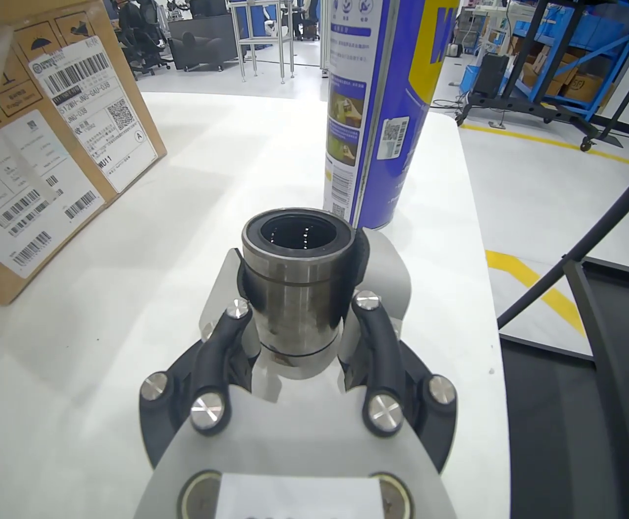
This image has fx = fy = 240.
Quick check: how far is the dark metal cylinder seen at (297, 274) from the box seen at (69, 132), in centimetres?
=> Estimated: 25.5 cm.
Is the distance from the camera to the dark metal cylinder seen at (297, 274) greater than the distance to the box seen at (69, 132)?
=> no
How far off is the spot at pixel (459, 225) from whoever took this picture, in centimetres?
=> The spot at pixel (459, 225) sits about 20.1 cm away.
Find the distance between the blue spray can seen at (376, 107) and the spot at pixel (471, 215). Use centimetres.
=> Looks like 15.0 cm.
